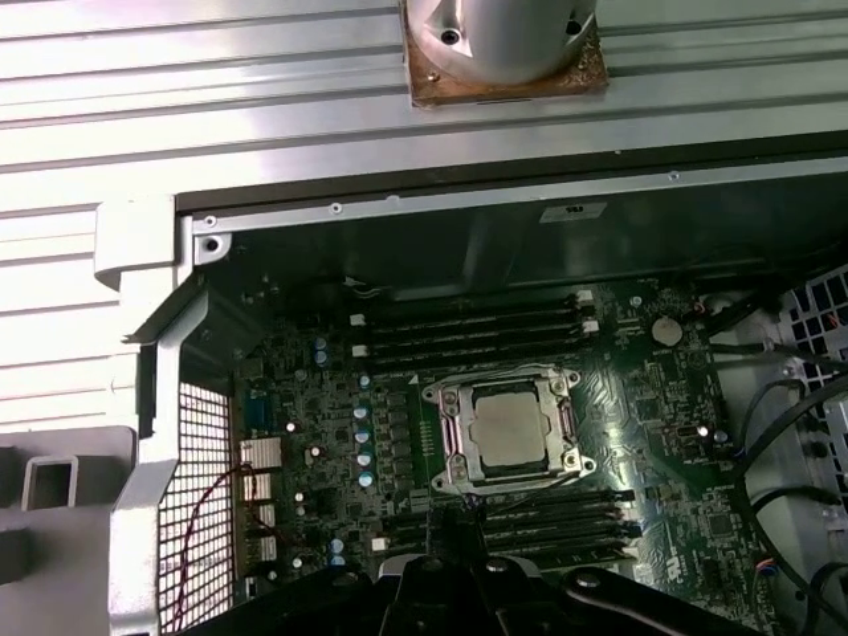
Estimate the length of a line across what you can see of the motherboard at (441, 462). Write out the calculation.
True size ~ 29.7 cm
Edge pixels: (252, 467), (732, 455)
Size in the image = sqrt((732 - 252)**2 + (467 - 455)**2) = 480 px
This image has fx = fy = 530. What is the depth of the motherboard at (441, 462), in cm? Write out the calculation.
Depth = focal length * true size / size in the image = 530 * 29.7 / 480 = 32.8 cm
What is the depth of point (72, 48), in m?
0.428
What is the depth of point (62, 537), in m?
0.328
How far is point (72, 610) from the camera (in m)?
0.317
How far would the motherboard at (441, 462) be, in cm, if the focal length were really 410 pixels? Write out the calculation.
Depth = focal length * true size / size in the image = 410 * 29.7 / 480 = 25.4 cm
